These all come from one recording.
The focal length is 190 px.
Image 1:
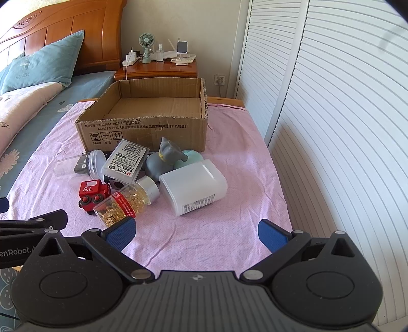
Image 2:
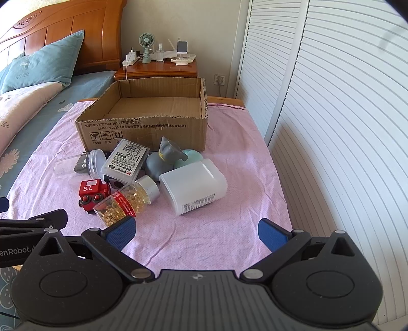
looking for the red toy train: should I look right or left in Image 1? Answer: left
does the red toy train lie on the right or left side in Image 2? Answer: left
